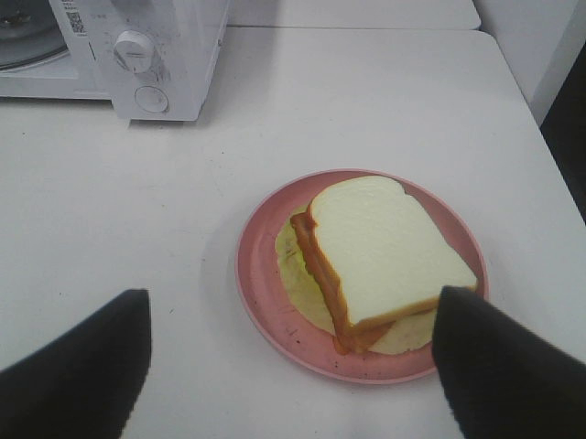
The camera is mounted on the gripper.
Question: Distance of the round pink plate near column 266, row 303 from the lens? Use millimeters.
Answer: 386mm

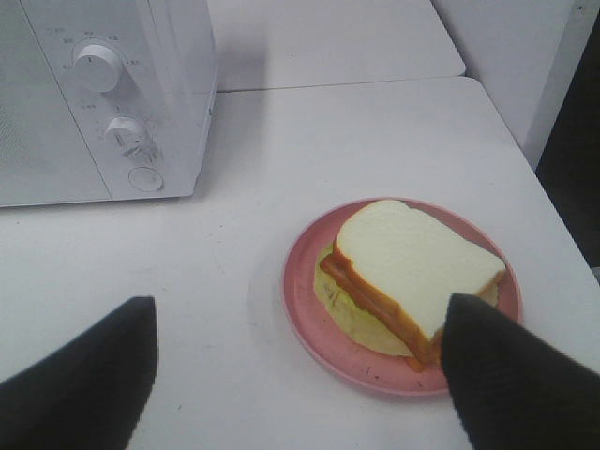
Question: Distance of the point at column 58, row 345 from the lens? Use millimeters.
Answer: 427mm

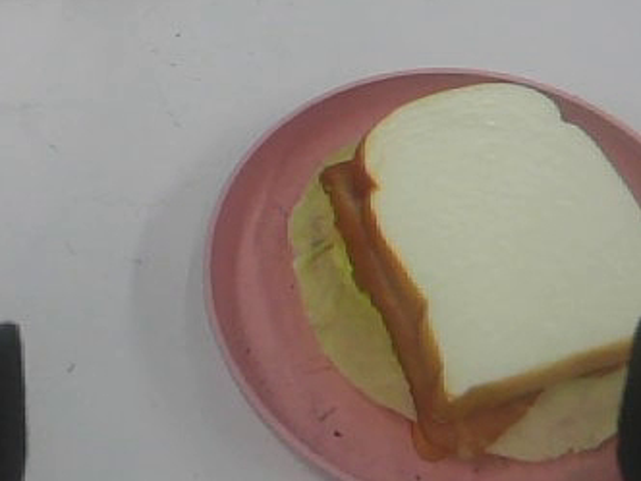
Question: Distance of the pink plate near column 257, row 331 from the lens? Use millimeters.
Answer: 396mm

